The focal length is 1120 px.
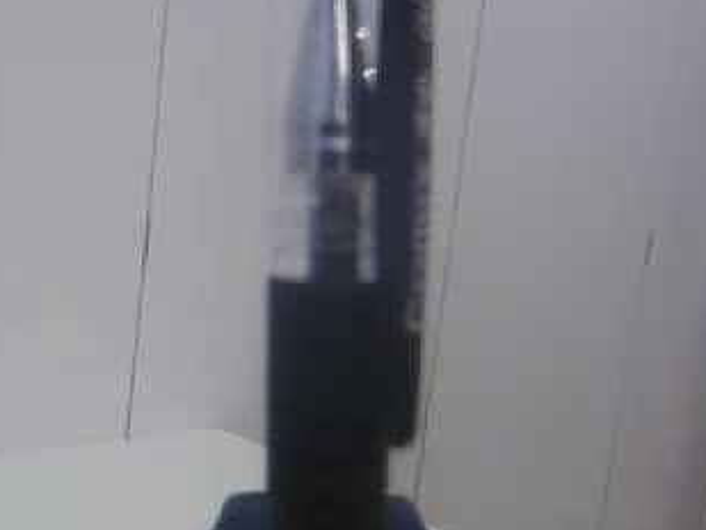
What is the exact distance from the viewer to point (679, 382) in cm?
157.0

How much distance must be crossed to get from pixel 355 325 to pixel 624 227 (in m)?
1.363

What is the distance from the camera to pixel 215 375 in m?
1.030

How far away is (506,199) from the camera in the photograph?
1.250 m

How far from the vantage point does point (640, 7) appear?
1.356 metres

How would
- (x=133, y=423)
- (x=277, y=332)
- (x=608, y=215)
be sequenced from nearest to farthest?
(x=277, y=332), (x=133, y=423), (x=608, y=215)

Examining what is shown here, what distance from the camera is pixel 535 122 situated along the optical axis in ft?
4.142

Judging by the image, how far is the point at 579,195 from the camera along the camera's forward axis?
1.337m

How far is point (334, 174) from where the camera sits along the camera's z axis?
0.091 meters

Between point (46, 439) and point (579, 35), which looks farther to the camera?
point (579, 35)

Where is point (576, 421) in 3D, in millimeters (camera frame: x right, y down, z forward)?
(280, 196, 1422)

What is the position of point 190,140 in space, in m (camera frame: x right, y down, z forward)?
(-0.140, -0.108, 0.965)

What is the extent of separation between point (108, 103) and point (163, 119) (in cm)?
5.5

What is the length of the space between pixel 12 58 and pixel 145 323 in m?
0.253

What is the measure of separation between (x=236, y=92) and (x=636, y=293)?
685mm

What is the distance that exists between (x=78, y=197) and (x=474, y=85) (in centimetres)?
46.8

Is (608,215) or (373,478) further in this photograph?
(608,215)

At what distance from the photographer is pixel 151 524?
0.806 metres

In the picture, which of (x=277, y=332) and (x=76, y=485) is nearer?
(x=277, y=332)

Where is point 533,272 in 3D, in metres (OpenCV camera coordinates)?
(0.207, 0.009, 1.307)

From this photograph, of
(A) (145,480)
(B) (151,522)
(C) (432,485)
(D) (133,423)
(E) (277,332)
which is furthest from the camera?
(C) (432,485)

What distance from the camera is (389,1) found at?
90 millimetres

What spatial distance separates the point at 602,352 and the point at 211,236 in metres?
0.630
